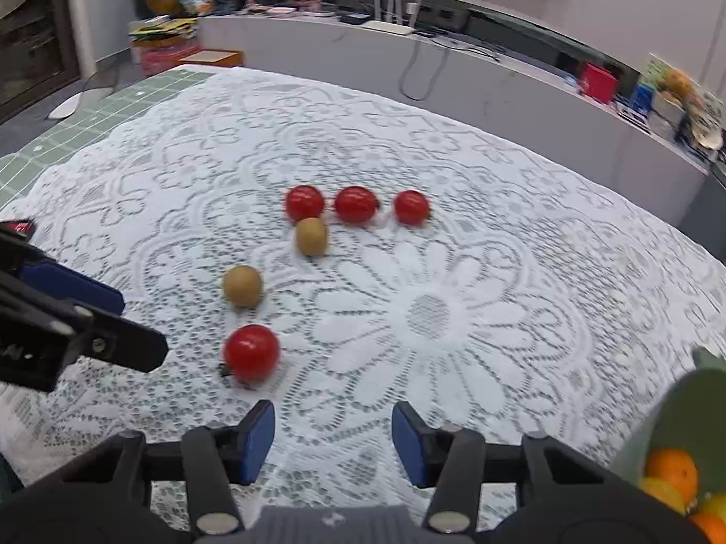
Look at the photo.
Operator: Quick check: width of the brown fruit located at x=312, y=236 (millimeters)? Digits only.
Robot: 23
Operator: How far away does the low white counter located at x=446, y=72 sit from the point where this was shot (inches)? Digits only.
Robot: 49
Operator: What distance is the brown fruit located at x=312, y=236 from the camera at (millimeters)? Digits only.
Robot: 271
